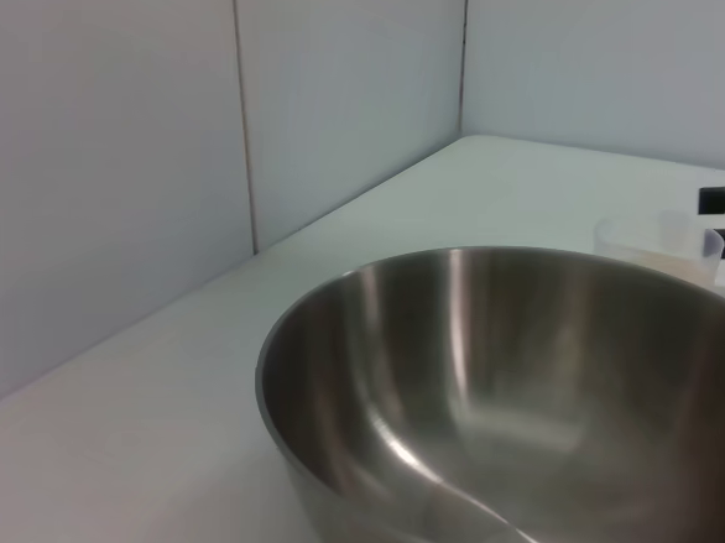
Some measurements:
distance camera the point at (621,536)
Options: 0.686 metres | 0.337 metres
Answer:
0.337 metres
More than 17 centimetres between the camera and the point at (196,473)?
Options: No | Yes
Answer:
Yes
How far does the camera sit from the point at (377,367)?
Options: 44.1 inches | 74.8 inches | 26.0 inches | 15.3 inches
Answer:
15.3 inches
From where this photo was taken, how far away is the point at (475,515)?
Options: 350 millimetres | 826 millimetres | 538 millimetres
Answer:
350 millimetres
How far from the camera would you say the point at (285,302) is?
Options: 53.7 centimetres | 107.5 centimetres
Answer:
53.7 centimetres
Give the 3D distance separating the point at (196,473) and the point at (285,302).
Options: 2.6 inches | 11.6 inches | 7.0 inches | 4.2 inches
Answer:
7.0 inches
